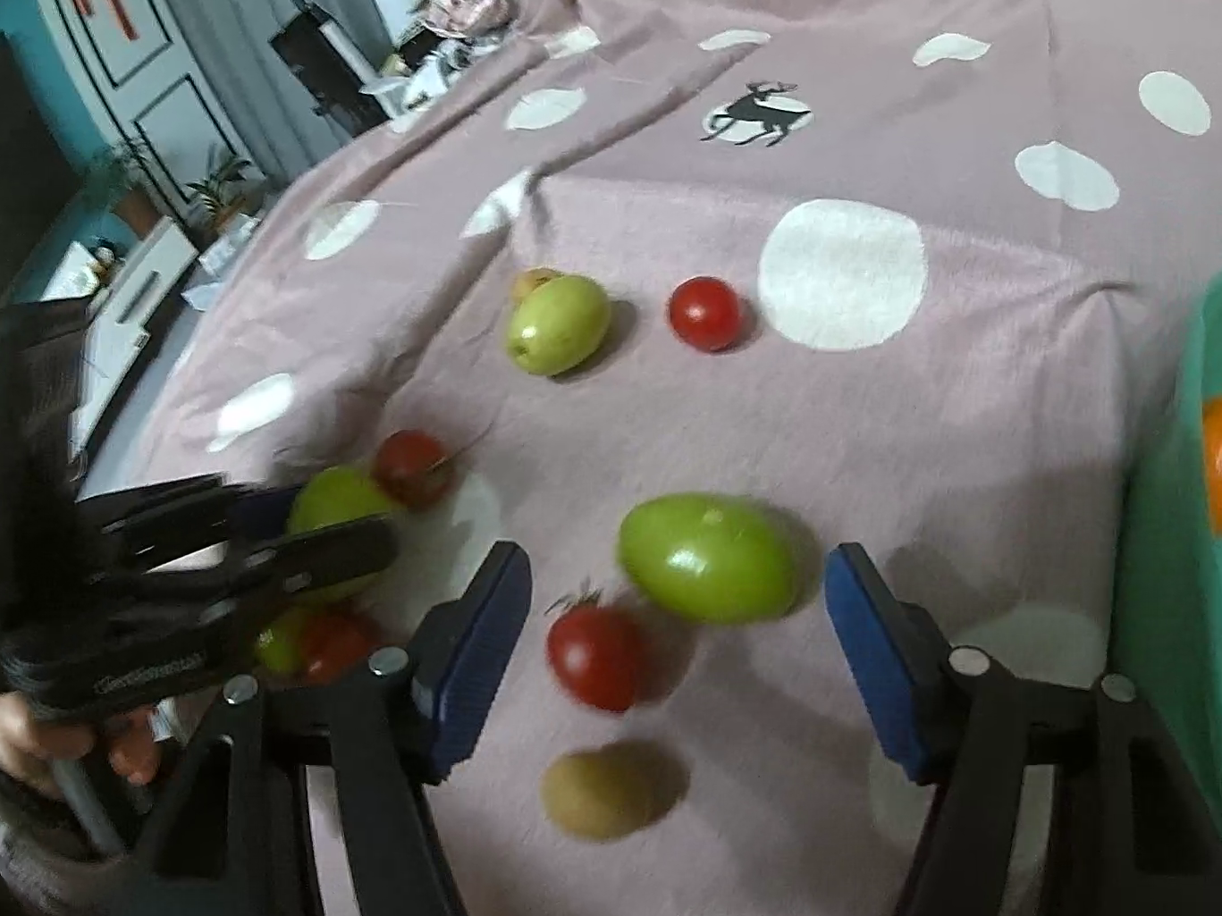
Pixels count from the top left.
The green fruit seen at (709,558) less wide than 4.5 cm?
Yes.

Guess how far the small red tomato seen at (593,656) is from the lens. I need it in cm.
It's roughly 13.2 cm from the lens.

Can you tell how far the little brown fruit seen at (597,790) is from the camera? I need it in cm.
Somewhere near 11.2 cm.

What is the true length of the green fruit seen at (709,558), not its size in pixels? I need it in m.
Estimated 0.049 m.

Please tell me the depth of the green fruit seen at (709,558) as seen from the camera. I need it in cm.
Around 13.4 cm.

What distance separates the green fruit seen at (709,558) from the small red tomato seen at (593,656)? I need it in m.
It comes to 0.041 m.

